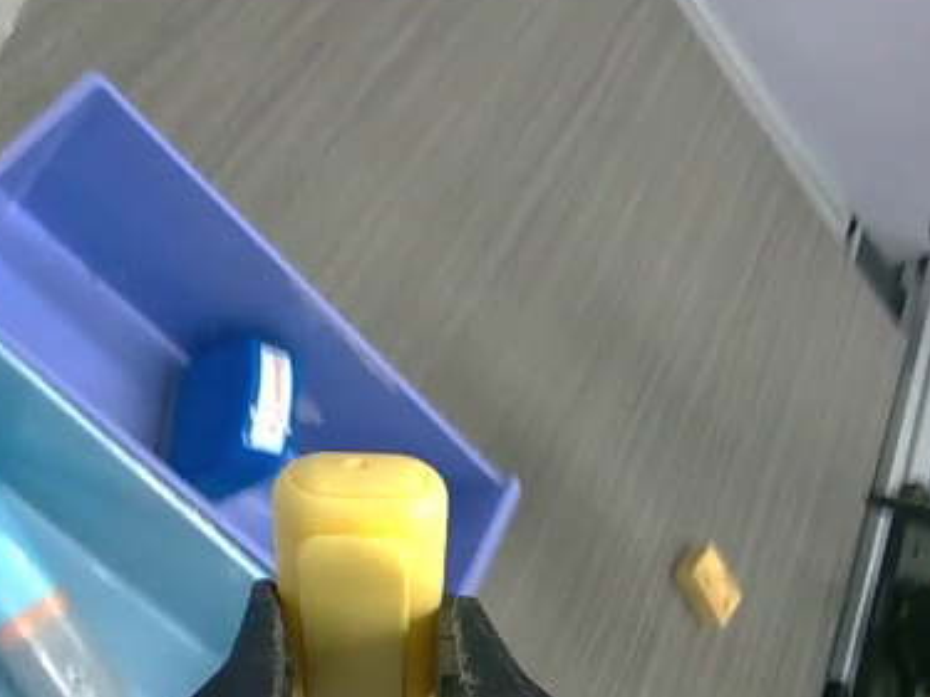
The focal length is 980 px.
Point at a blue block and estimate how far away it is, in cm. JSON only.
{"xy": [231, 410], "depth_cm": 27.7}
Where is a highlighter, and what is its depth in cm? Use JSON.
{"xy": [358, 628], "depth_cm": 13.3}
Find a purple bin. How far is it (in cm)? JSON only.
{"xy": [65, 194], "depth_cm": 28.3}
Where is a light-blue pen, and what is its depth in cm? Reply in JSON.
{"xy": [16, 618], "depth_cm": 25.9}
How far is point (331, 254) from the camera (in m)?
0.369
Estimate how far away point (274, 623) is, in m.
0.125
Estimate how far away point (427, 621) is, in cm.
12.8
